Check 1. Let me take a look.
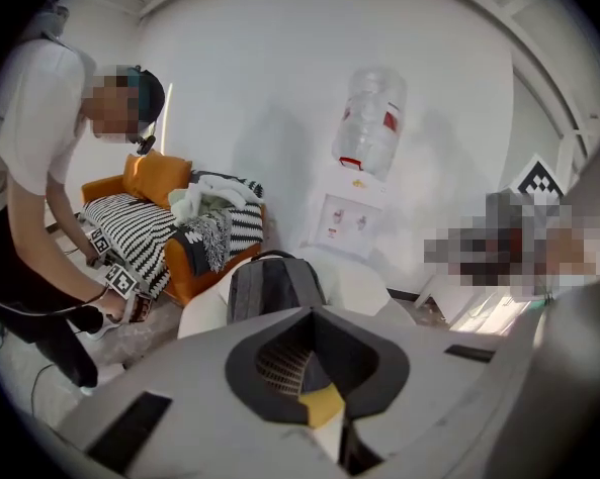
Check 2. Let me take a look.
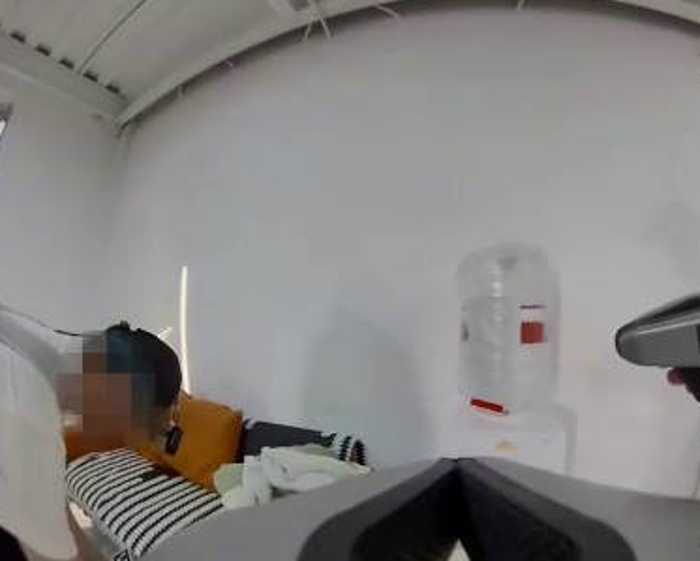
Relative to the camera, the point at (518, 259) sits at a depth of six hundred thirty-six millimetres.
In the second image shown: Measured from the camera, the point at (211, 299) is one thousand four hundred fifty-two millimetres away.
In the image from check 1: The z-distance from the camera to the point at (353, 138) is five hundred twenty-two millimetres.
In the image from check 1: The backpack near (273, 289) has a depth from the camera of four hundred forty-nine millimetres.
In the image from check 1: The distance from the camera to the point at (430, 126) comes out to five hundred seventy millimetres.
